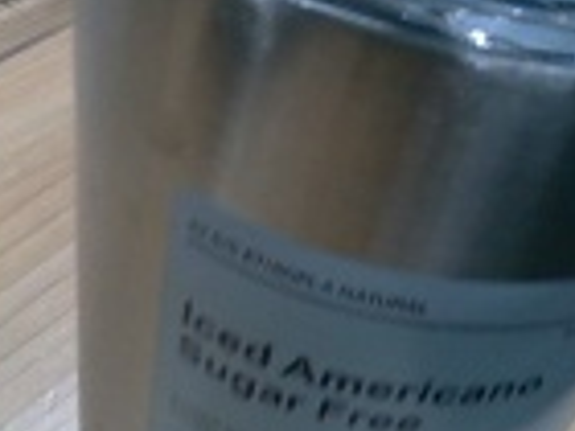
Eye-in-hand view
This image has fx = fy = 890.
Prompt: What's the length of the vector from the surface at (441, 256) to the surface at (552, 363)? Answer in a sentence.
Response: My estimate is 27 mm.

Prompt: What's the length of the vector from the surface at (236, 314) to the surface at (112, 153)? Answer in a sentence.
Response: My estimate is 23 mm.

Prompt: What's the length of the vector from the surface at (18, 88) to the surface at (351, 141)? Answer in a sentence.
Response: My estimate is 258 mm.

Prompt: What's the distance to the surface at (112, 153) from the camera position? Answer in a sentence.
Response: It's 103 mm away.

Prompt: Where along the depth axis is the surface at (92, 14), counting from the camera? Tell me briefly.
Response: About 96 mm.

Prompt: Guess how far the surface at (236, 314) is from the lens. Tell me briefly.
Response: Close to 101 mm.

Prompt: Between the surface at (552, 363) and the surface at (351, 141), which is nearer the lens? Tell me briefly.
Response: The surface at (351, 141), by the look of it.

